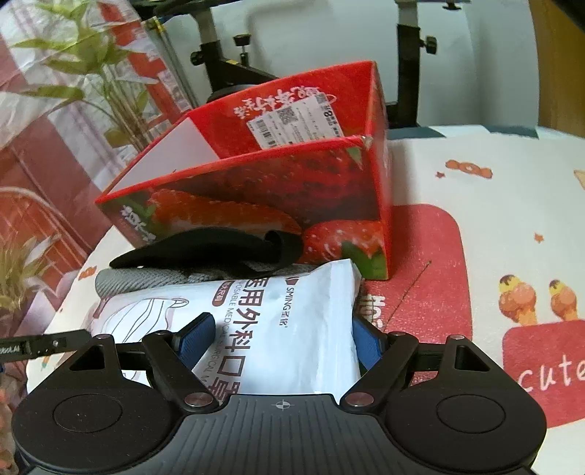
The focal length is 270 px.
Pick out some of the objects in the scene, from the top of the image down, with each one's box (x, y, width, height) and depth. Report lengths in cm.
- black metal stand: [154, 0, 122, 102]; 71.1 cm
- black metal stand: [387, 24, 34, 104]; 63.9 cm
- red cardboard box: [96, 61, 295, 219]; 14.1 cm
- black cloth: [110, 227, 193, 51]; 19.9 cm
- white face mask package: [90, 259, 271, 143]; 14.3 cm
- gray knitted cloth: [95, 262, 222, 36]; 25.8 cm

